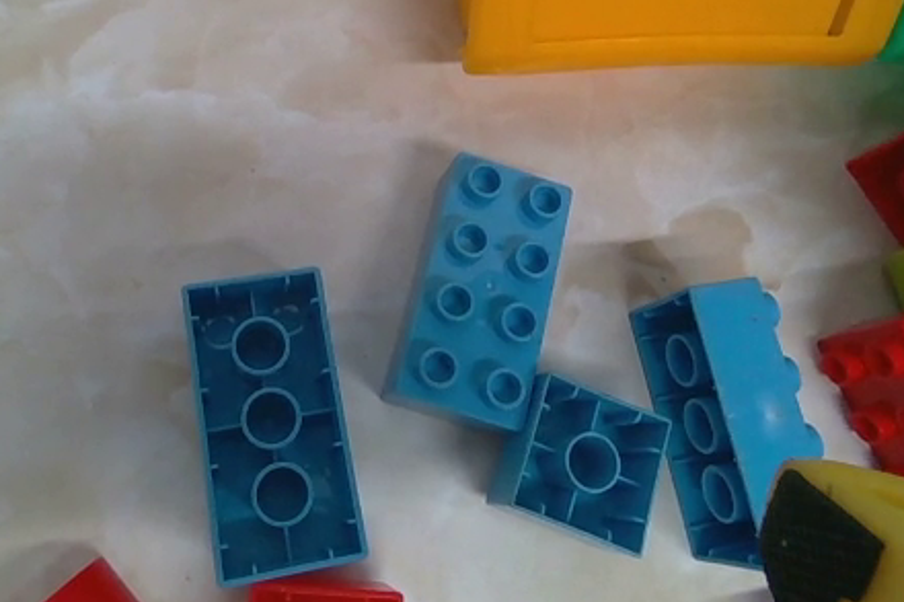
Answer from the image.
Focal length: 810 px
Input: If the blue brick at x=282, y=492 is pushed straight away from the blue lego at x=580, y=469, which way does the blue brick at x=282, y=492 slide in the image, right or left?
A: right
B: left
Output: B
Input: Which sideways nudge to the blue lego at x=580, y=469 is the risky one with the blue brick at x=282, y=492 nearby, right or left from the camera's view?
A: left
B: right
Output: A
